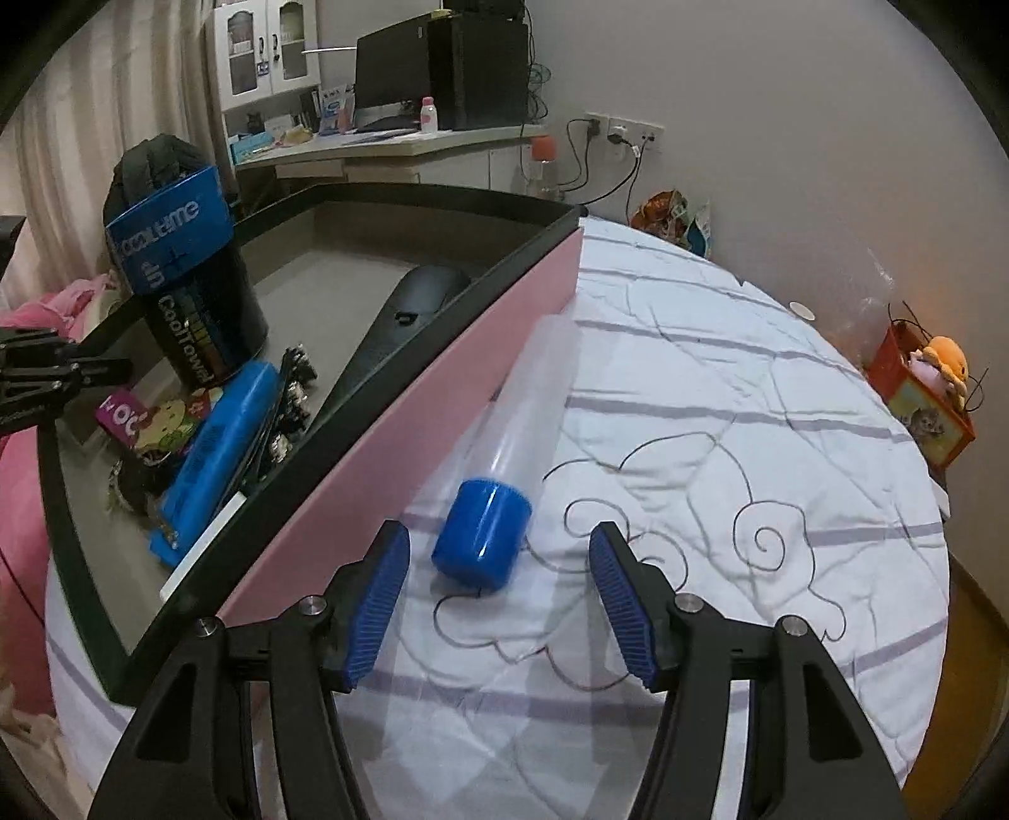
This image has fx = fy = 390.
1. what is distance of the frosted plastic tube seen at 478,545 to the camera
A rough figure will do. Spell it out.
Ten centimetres.
2. How wide is the frosted plastic tube seen at 478,545, so I know how far to open the claw? A rough figure will do. Spell it out.
Three centimetres.
